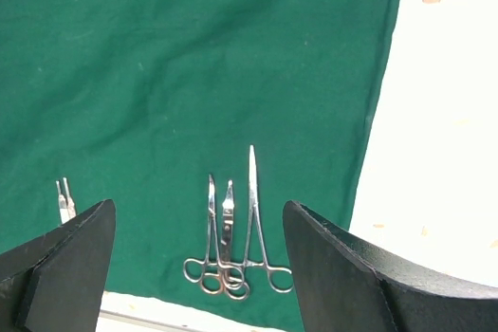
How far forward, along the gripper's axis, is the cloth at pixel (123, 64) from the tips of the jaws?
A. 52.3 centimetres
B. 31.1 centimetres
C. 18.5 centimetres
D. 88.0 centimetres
C
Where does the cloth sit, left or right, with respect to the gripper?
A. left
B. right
A
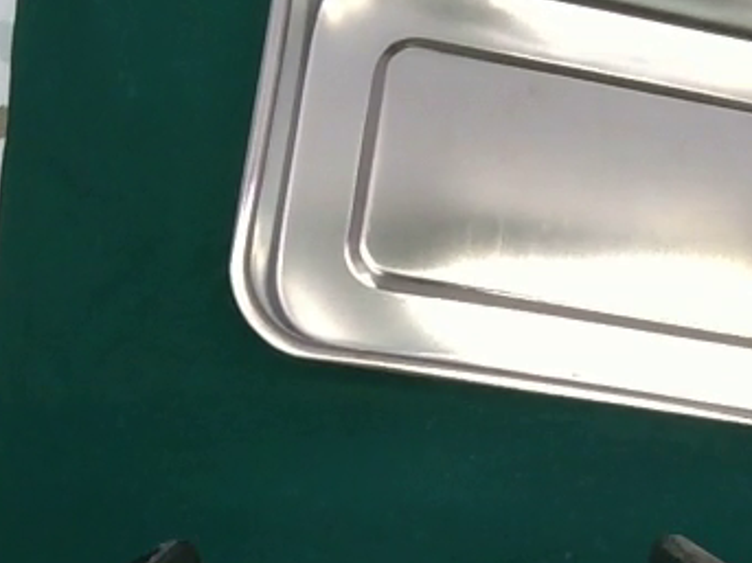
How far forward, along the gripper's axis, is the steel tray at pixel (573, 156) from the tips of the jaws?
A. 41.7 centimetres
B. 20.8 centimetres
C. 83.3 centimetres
B
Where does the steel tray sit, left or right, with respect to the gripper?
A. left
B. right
B
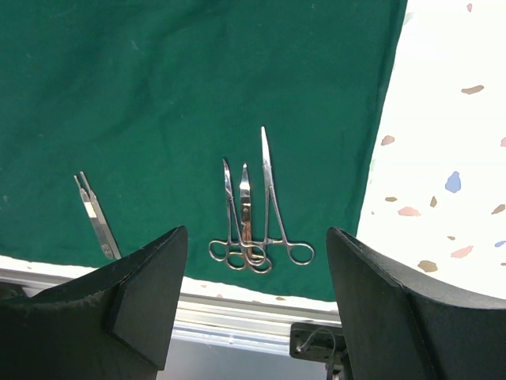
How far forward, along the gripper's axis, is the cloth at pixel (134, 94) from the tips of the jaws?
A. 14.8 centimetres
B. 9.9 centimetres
A
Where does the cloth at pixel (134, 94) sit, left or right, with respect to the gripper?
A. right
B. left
B
